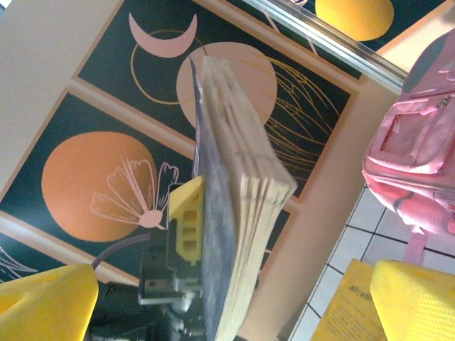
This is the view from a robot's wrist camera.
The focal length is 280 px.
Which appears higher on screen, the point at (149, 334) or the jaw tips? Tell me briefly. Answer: In the picture, the jaw tips appear higher than the point at (149, 334).
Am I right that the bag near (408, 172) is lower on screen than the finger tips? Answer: No.
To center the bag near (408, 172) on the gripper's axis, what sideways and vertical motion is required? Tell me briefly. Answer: Shift 25.2 centimetres to the right and 10.1 centimetres down.
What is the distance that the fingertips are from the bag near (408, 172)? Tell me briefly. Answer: Looks like 39.3 centimetres.
